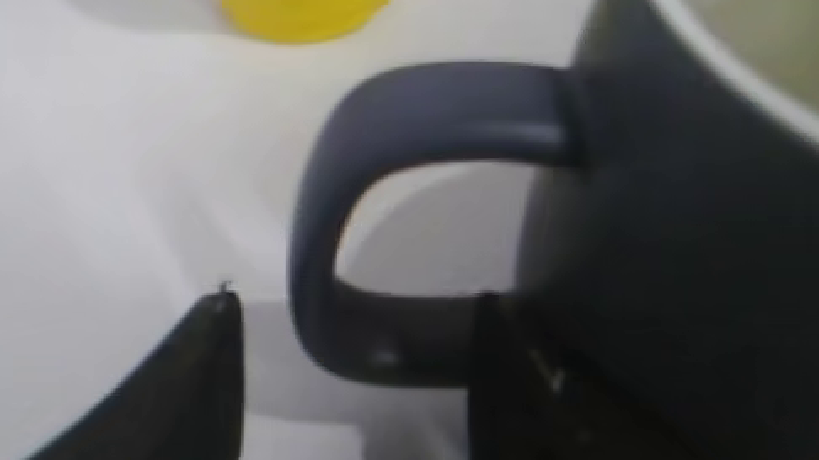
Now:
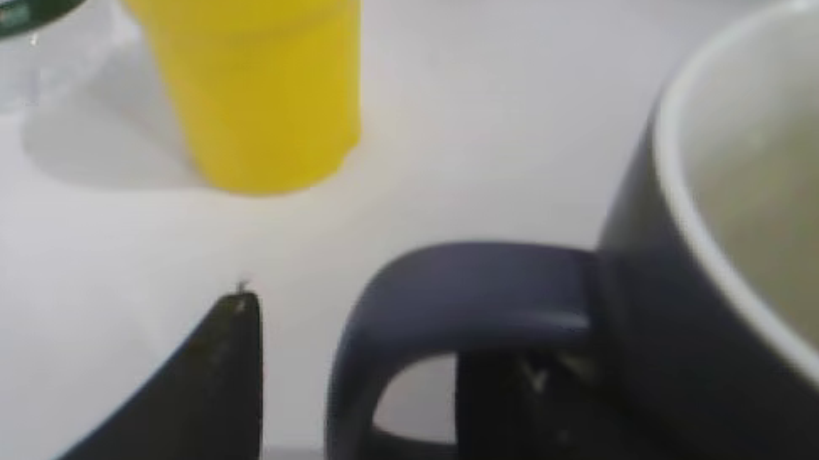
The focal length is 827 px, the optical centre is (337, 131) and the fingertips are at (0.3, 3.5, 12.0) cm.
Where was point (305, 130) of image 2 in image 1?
out of view
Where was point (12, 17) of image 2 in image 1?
out of view
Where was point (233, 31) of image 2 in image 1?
out of view
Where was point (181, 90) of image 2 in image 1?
out of view
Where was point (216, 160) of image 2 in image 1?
[244, 4]
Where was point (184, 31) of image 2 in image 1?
out of view
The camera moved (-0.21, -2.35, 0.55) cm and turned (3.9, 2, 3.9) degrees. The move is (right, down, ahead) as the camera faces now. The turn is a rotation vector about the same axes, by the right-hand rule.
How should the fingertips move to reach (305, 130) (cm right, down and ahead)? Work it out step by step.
Same point in image 1: out of view, so can't triangulate
Depth by eye: about 20.1 cm
Right of the camera = (x - centre x) * depth / focal length = (305 - 337) * 20.1 / 827 = -0.8 cm
Down from the camera = (y - centre y) * depth / focal length = (130 - 131) * 20.1 / 827 = 0.0 cm
From the fingertips = (right, down, depth) - fingertips = (-0.8, 0.0, 20.1) - (0.3, 3.5, 12.0) = (-1.1, -3.5, 8.1) cm
Would closing now pinch that exact spot? no
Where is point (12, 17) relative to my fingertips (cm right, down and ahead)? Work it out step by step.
Same point in image 1: out of view, so can't triangulate
Depth by eye: about 22.7 cm
Right of the camera = (x - centre x) * depth / focal length = (12 - 337) * 22.7 / 827 = -8.9 cm
Down from the camera = (y - centre y) * depth / focal length = (17 - 131) * 22.7 / 827 = -3.1 cm
From the fingertips = (right, down, depth) - fingertips = (-8.9, -3.1, 22.7) - (0.3, 3.5, 12.0) = (-9.2, -6.6, 10.7) cm
Would closing now pinch that exact spot? no
